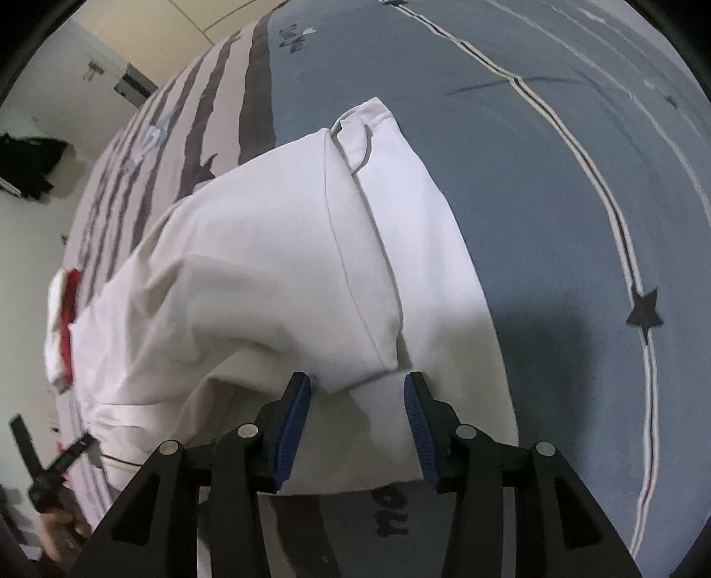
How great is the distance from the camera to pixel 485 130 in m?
0.17

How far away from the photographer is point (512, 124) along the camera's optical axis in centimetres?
16.0

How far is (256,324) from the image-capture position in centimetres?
14.1

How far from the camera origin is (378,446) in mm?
138

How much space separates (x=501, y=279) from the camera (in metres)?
0.15

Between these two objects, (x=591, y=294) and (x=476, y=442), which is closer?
(x=476, y=442)

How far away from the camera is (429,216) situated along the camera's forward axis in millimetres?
157

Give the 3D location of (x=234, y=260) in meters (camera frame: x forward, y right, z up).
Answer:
(0.154, -0.074, 0.028)

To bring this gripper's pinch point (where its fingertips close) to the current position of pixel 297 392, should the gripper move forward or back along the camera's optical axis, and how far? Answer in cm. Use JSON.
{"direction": "back", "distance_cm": 2.5}

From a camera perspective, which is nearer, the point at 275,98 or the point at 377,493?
the point at 377,493

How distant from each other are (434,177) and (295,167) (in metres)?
0.10

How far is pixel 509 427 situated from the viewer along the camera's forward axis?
0.12 meters

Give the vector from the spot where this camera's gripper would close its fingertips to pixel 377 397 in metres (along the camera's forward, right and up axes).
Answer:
(0.012, 0.010, -0.012)

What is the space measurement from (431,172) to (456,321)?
0.11m

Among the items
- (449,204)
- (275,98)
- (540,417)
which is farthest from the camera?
(275,98)

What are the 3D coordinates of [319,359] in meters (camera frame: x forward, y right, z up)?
(0.139, -0.019, -0.027)

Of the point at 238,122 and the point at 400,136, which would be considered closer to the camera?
the point at 400,136

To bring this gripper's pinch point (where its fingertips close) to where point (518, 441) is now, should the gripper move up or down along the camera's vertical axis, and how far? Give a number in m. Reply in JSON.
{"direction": "down", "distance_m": 0.040}

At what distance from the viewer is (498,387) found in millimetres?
130

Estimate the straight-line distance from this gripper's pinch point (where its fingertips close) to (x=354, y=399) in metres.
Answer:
0.02

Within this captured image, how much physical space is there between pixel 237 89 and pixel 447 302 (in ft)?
1.44

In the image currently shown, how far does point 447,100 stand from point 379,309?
0.20 meters

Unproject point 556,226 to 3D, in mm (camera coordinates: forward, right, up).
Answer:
(139, 132, 53)

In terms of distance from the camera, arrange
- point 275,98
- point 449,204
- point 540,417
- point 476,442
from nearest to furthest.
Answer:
point 476,442
point 540,417
point 449,204
point 275,98

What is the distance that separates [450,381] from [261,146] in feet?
0.88

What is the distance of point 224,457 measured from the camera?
0.06m

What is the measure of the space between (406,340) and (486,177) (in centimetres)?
12.7
